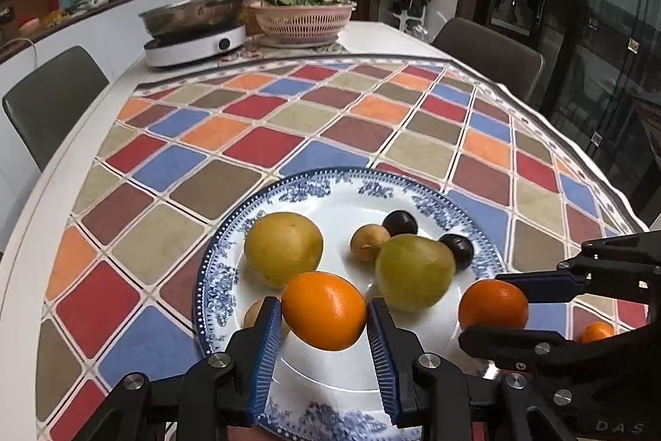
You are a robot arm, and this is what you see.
The plate at 323,404 appears at a camera distance of 5.4 inches.
Between the smooth orange at 323,308 and the pink basket, the one lying at greater depth is the pink basket.
Width-wise, the smooth orange at 323,308 comes in at 1.3 inches.
